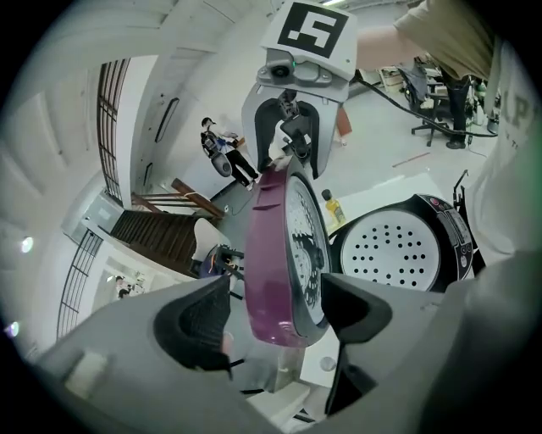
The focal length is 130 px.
Distance from camera to the spot at pixel (365, 259): does it exceed 60 cm? Answer: No
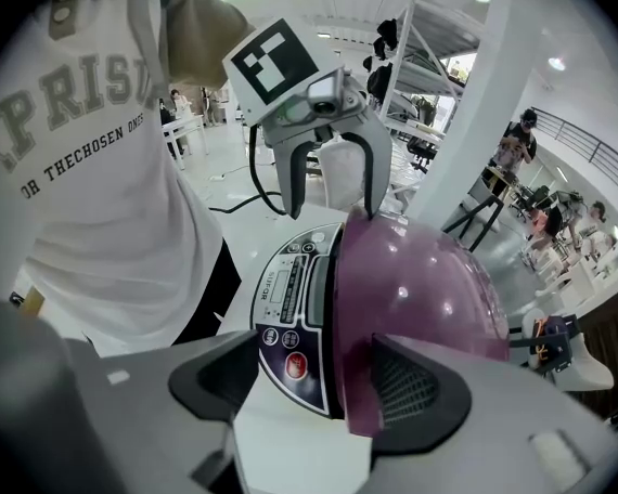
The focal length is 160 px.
Distance from camera to the spot at pixel (384, 121): does it exceed 40 cm? Answer: Yes
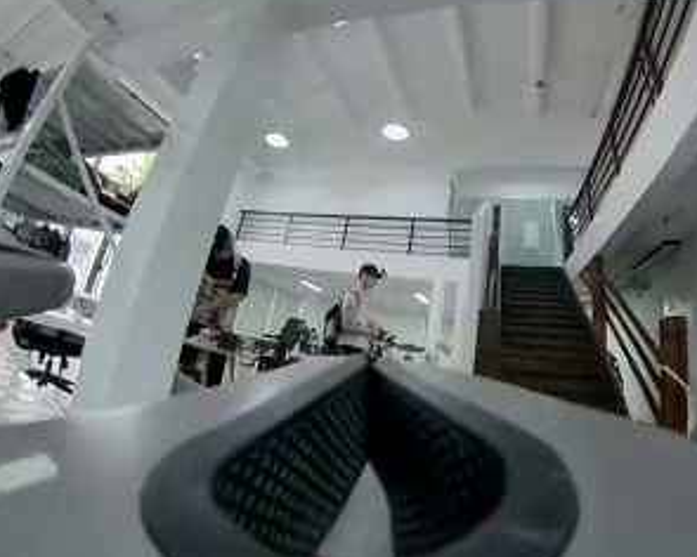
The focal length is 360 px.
Distance from camera to the spot at pixel (622, 395): does it exceed 580 cm? Answer: No
